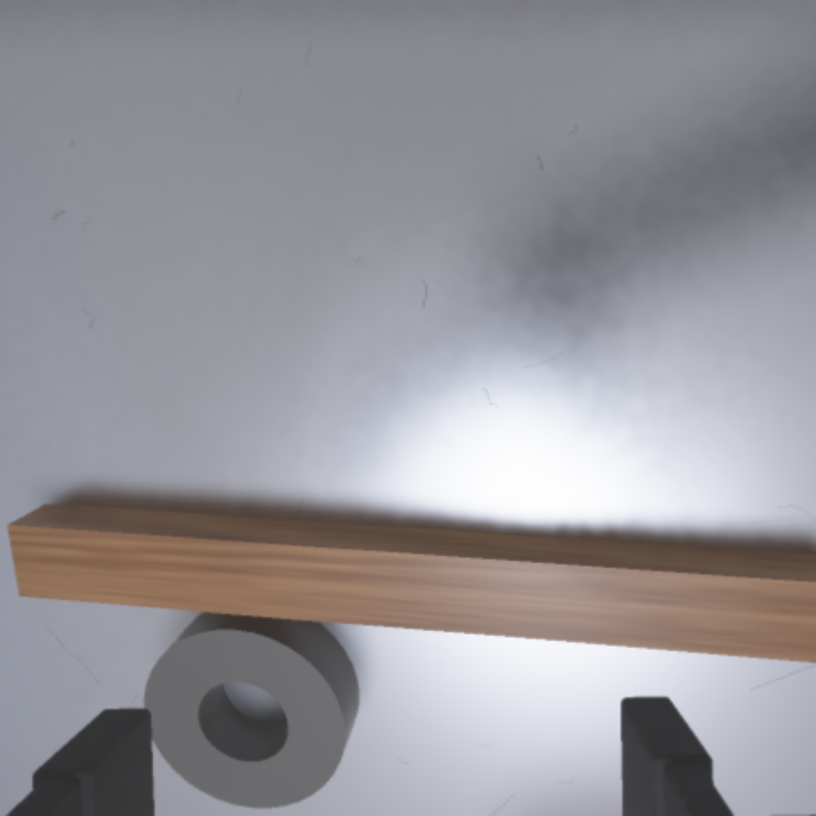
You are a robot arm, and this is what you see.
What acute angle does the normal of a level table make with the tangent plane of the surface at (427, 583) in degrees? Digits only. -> 90
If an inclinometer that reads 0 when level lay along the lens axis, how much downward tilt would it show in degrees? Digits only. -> 72
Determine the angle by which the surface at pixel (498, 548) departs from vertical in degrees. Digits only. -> 0
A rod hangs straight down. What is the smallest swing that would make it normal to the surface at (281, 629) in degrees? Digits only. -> 90
